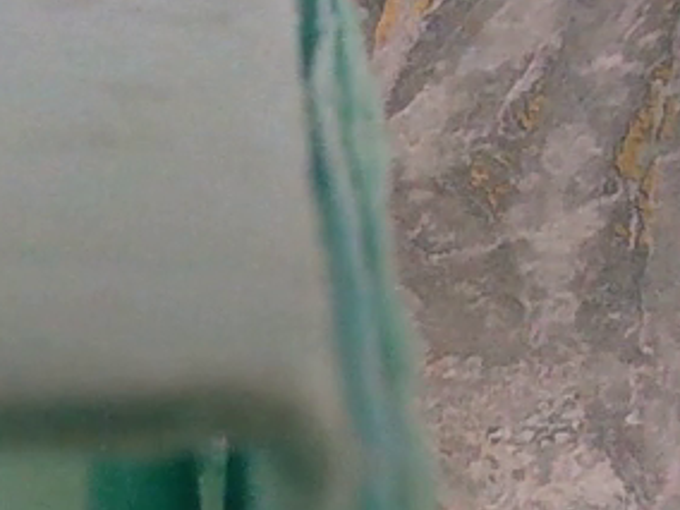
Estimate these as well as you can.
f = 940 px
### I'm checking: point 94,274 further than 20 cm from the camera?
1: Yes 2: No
2: No

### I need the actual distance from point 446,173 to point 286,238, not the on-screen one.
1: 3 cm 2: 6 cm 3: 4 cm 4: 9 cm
1: 3 cm

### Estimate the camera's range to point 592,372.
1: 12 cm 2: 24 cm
1: 12 cm

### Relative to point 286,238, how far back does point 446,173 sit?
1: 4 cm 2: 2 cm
2: 2 cm

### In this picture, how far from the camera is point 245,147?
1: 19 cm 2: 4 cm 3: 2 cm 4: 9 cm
4: 9 cm

